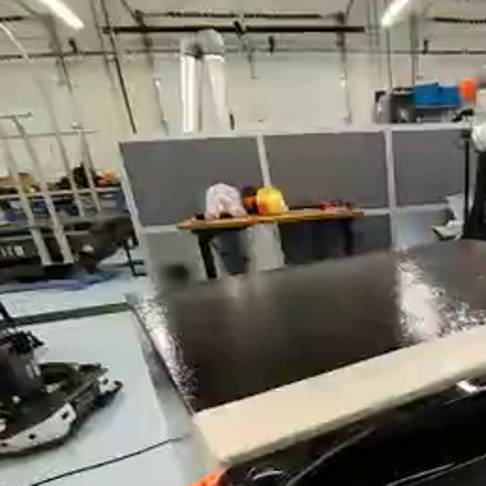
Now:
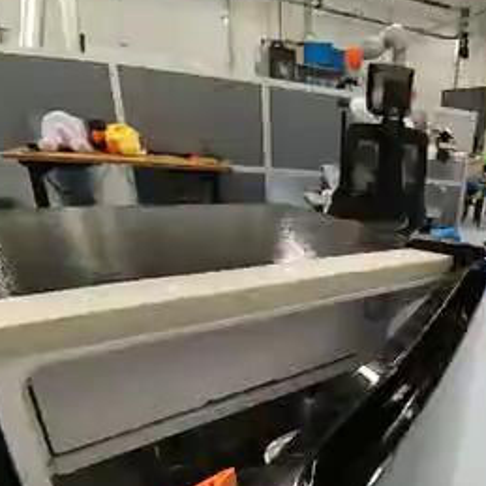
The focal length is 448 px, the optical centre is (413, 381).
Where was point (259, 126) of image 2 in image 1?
[384, 170]
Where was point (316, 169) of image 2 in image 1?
[439, 202]
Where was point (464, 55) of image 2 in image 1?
out of view
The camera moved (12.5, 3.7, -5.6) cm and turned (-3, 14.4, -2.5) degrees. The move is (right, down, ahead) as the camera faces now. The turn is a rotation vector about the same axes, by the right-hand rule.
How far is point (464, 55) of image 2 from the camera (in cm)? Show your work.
In image 1: out of view, so can't triangulate
Estimated depth: about 693.0 cm
